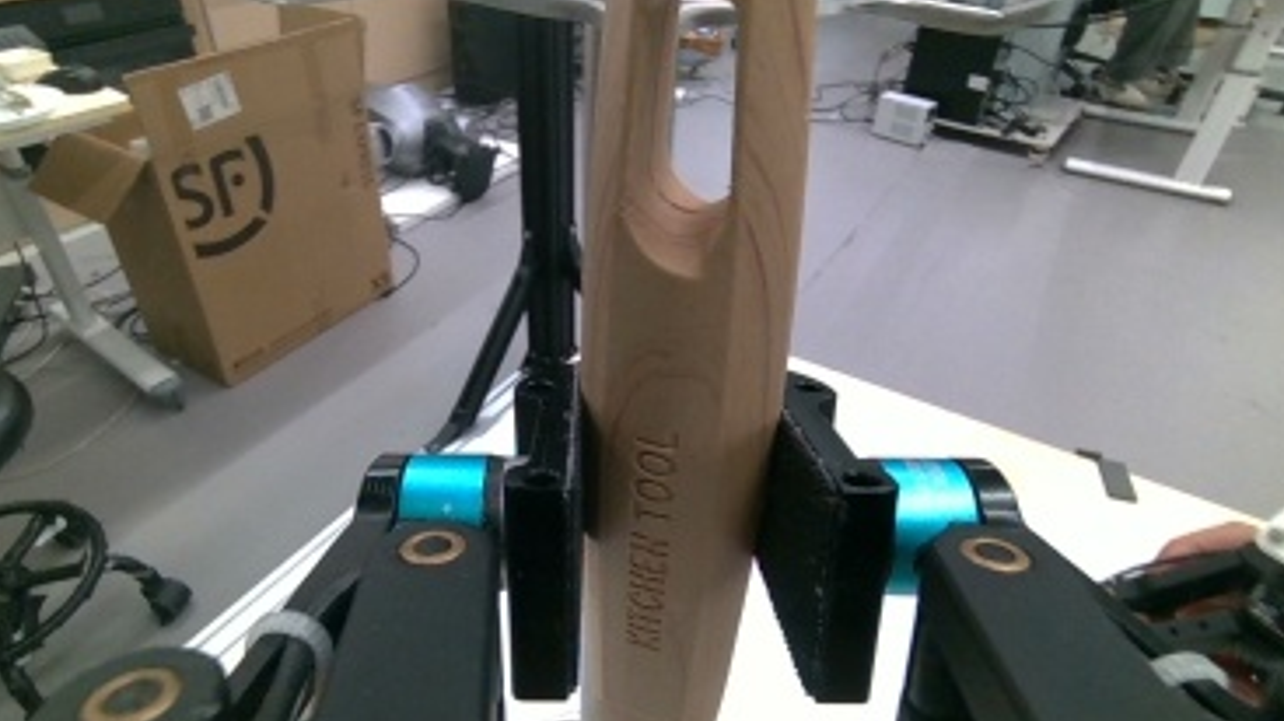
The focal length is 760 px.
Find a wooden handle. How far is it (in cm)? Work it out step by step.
Position in the image: (690, 260)
Opposite edges: (584, 356), (786, 368)
Apparent size = √((786 − 584)² + (368 − 356)²) = 202 px
True size ≈ 2.4 cm
Distance from the camera = focal length × true size / apparent size = 760 × 2.4 / 202 = 9.0 cm
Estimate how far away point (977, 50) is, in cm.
264.5
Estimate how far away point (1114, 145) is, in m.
2.846
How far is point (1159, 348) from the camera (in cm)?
181.1
